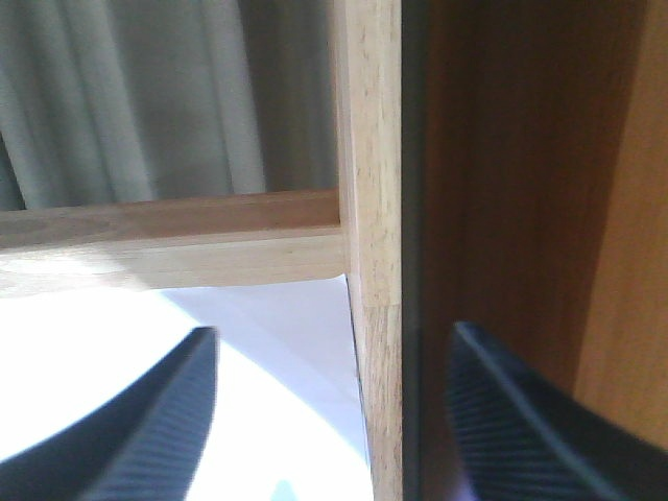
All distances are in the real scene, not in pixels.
What's the distance between pixel (177, 32) and pixel (88, 170)? Round it. Answer in a sentence. The distance is about 0.19 meters.
What's the depth to pixel (93, 149)? Round it. Answer in a sentence. The depth is 0.58 meters.
Tell me: pixel (175, 359) or pixel (167, 133), which is nearer the camera? Tell me briefly. Pixel (175, 359), by the look of it.
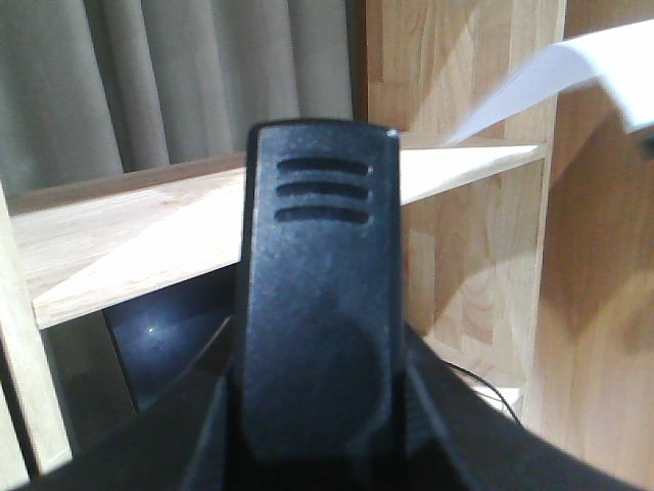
What's the distance between pixel (119, 235) and pixel (585, 227)? Round it. Answer in a sentence. The distance is about 0.61 meters.
What's the depth to pixel (469, 256)? Round it. Answer in a sentence. The depth is 0.73 meters.
